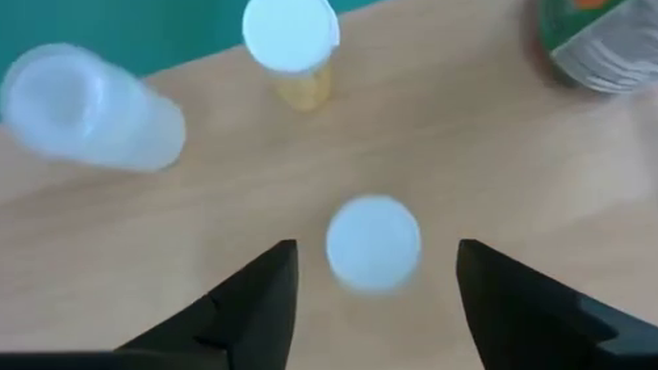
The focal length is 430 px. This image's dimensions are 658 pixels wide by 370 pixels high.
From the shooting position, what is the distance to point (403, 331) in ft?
0.570

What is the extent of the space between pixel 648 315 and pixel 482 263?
5.24 inches

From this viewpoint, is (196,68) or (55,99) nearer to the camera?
(55,99)

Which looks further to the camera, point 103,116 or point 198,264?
point 198,264

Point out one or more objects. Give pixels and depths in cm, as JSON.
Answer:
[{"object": "white-capped bottle", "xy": [372, 242], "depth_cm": 11.2}]

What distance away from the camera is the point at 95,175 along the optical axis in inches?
7.15

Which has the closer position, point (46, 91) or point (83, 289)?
point (46, 91)

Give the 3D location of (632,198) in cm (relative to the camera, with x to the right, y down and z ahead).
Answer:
(12.9, 0.6, 17.5)

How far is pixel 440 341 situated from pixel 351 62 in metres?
0.122

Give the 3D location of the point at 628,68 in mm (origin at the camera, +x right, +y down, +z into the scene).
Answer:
(101, -39, 139)

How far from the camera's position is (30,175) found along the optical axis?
18.2 centimetres

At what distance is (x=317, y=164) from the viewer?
0.180 meters

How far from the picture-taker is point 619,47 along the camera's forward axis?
13.2 centimetres

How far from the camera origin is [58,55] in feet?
0.400

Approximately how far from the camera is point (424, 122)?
7.08 inches

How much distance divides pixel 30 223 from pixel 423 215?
16.2cm

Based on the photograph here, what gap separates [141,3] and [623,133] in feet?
0.716

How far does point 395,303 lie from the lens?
6.88 inches
